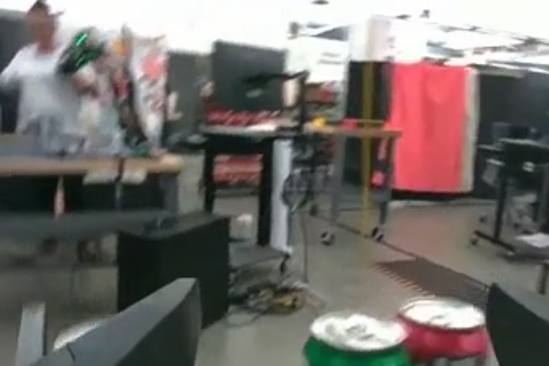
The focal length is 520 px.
Query: Robot: what's my move to the red can at 445,321 in my own frame, on all axes? Give it in m. Just the number. Use signs: + is right and down and forward.
Result: +0.085, +0.128, +0.198
